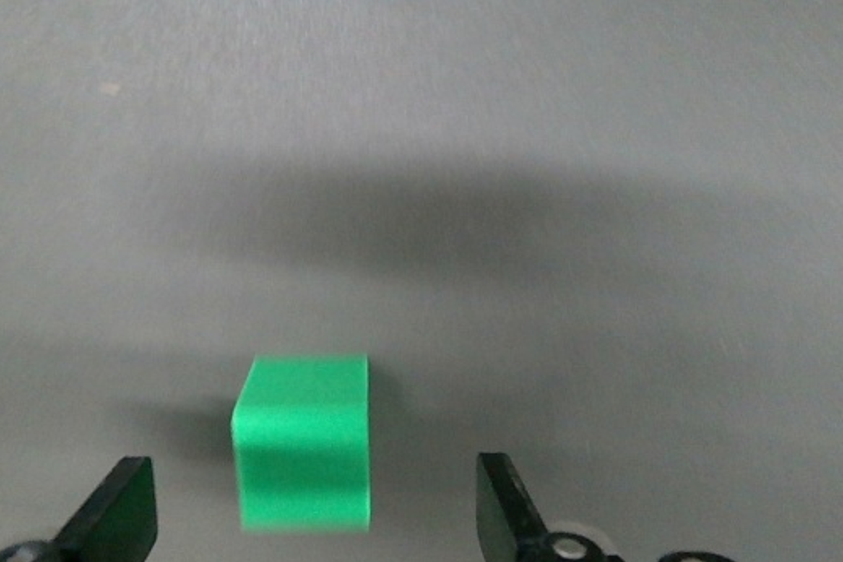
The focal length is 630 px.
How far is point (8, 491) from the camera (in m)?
0.20
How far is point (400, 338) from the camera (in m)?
0.18
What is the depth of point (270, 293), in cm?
18.0
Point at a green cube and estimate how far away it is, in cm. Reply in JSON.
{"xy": [299, 413], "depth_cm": 15.4}
